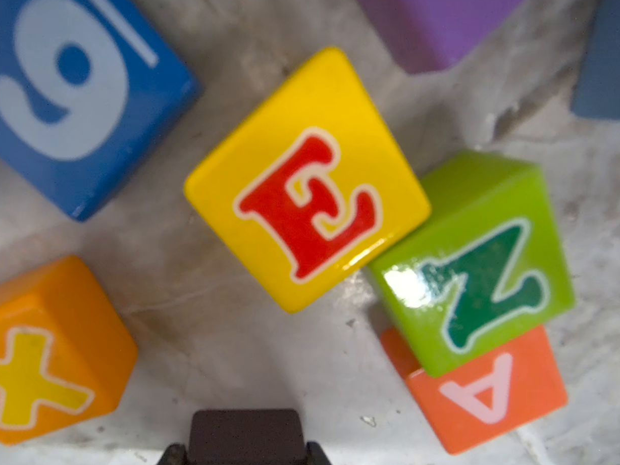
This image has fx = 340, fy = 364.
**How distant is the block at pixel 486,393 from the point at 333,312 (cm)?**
approximately 3.6cm

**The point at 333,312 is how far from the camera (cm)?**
approximately 8.4cm

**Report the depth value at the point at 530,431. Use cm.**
approximately 11.1cm

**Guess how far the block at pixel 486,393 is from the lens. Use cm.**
approximately 8.1cm

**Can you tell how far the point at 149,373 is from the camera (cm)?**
approximately 8.0cm

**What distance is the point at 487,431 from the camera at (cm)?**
approximately 8.5cm

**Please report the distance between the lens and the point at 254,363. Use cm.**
approximately 8.5cm

